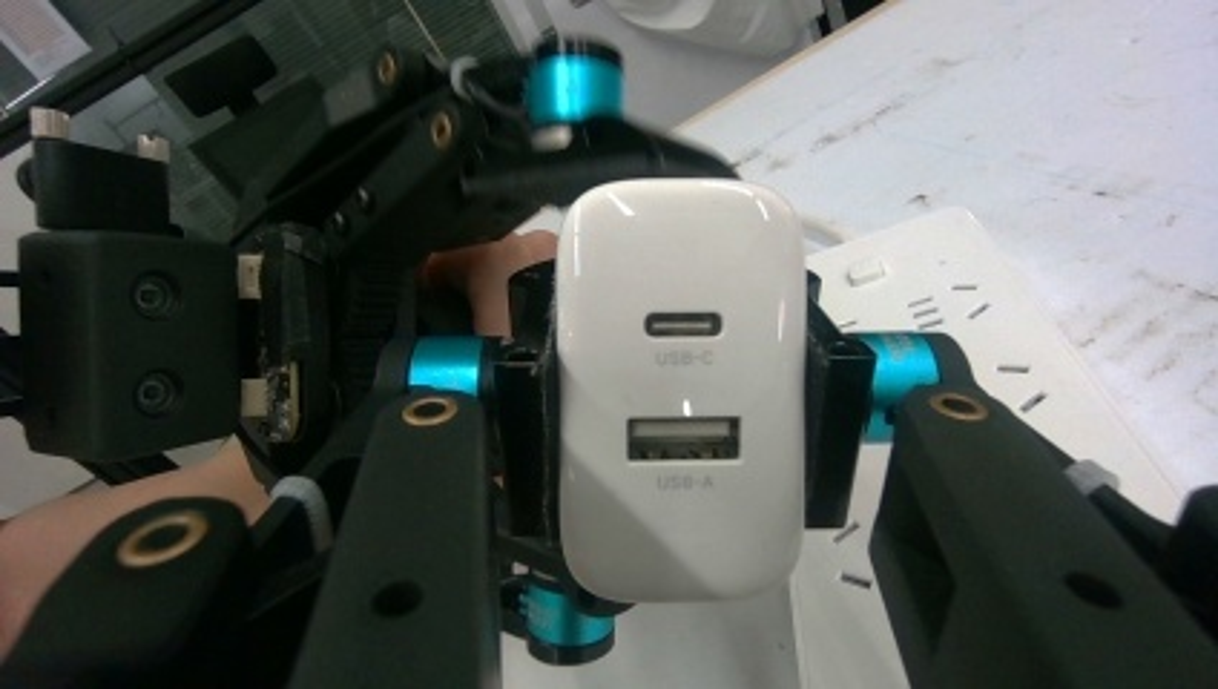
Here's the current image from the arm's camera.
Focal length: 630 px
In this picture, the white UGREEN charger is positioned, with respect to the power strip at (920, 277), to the left.
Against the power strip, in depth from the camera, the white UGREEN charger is closer.
